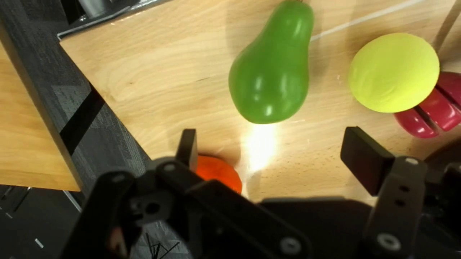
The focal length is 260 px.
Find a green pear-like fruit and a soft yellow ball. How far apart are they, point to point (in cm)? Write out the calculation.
Green pear-like fruit: at (269, 69), depth ~ 17.5 cm
Soft yellow ball: at (394, 71), depth ~ 18.7 cm
Difference in the image plane ~ 9.0 cm
Depth difference = 18.7 - 17.5 = 1.2 cm
Distance = sqrt(difference in the image plane**2 + depth difference**2) = sqrt(9.0**2 + 1.2**2) = 9.1 cm
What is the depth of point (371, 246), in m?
0.069
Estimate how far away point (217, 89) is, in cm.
26.3
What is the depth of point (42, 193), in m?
1.616
